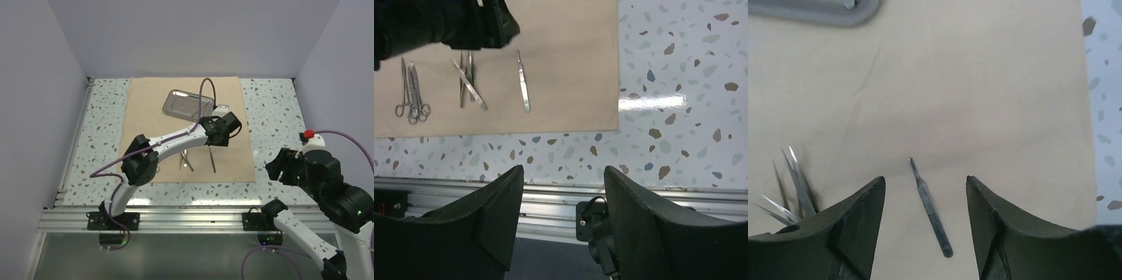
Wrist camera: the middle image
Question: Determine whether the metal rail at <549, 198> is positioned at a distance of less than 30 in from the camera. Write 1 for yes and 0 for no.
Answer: 1

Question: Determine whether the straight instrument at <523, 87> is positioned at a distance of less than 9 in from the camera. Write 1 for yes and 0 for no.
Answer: 0

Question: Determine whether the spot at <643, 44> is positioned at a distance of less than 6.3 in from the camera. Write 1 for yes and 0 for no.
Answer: 0

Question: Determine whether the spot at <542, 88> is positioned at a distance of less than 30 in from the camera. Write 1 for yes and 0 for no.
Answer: 1

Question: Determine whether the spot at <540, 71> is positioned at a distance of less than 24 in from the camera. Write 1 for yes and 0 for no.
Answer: 1

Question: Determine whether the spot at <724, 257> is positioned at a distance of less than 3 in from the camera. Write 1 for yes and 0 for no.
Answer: 1

